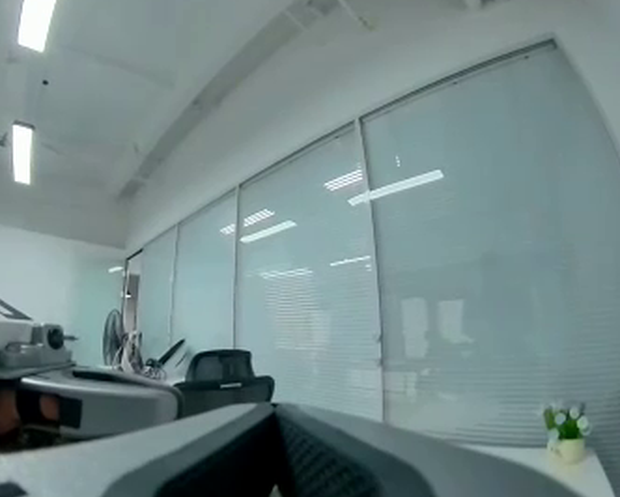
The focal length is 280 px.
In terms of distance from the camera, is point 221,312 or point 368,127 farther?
point 221,312

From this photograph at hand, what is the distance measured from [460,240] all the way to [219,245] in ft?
5.838

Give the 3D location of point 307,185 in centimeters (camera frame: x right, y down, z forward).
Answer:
(-1.6, -39.0, 173.2)

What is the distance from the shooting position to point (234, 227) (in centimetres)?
214.8

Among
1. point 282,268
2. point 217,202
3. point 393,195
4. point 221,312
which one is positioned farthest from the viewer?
point 217,202

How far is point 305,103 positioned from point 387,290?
142.3cm

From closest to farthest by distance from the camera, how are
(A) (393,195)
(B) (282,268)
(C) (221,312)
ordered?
1. (A) (393,195)
2. (B) (282,268)
3. (C) (221,312)

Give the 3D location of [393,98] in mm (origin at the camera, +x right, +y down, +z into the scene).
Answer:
(462, -825, 1437)

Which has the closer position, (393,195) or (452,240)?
(452,240)

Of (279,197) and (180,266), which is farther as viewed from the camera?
(180,266)

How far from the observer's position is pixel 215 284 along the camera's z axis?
7.075 ft

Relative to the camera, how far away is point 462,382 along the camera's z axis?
968 mm

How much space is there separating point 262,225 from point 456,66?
1495mm

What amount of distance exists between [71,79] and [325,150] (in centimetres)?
260.2

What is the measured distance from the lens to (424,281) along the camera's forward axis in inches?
45.79

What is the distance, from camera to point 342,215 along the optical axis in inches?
59.47

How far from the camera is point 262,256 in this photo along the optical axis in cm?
186.0

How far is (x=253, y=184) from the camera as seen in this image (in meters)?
2.118

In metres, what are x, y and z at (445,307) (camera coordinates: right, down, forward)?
(0.557, 0.234, 1.083)

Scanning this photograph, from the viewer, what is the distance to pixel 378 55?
5.103 ft

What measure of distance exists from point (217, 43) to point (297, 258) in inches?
76.63

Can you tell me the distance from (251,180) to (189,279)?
110.3 centimetres

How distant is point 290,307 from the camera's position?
1607 millimetres
